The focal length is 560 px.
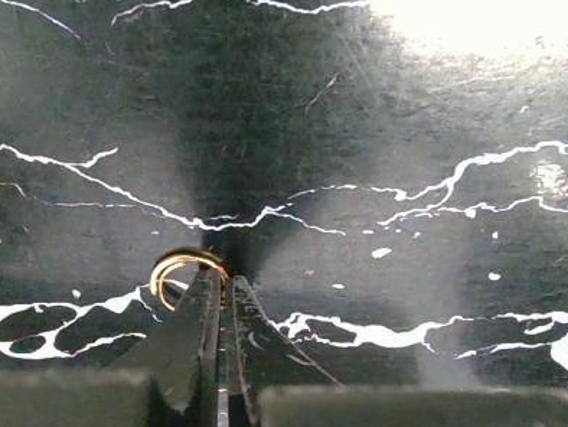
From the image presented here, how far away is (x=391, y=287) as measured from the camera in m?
0.150

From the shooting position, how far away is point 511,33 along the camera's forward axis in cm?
11.1

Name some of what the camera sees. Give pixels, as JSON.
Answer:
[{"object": "small gold ring", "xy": [183, 274]}]

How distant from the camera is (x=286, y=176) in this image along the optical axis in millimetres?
130

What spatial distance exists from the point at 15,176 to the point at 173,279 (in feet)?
0.157

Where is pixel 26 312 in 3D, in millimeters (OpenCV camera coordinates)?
(-76, 29, 158)

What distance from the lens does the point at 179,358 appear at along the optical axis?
8.5 centimetres

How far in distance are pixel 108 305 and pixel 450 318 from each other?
9.5 cm

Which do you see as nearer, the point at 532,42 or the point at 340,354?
the point at 532,42

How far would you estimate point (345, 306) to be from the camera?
0.508 feet

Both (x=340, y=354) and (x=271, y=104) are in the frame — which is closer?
(x=271, y=104)

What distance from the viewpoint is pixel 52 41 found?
0.365 ft

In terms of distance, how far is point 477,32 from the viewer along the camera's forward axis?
0.111 meters

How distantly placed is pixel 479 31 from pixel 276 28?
3.9cm

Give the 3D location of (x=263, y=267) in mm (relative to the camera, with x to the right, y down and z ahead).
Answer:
(-6, 14, 147)

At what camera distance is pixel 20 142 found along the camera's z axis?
12.5 centimetres

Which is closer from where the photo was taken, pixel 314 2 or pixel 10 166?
pixel 314 2
